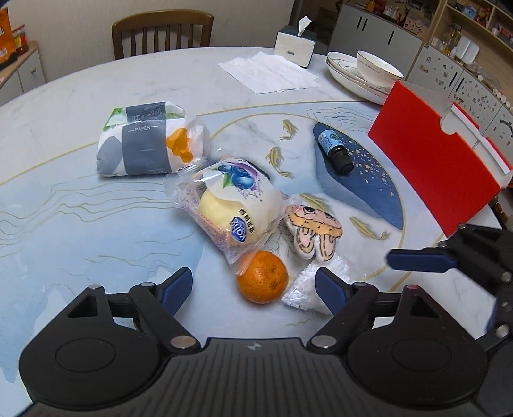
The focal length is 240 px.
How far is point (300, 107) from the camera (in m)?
0.35
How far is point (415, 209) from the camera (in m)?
0.27
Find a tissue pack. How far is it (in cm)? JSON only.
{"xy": [296, 48], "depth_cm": 43.6}
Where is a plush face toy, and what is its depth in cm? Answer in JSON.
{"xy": [316, 229], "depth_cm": 17.9}
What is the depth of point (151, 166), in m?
0.21
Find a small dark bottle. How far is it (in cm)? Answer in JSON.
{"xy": [328, 139], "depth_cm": 27.1}
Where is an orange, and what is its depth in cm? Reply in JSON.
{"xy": [262, 284], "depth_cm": 14.8}
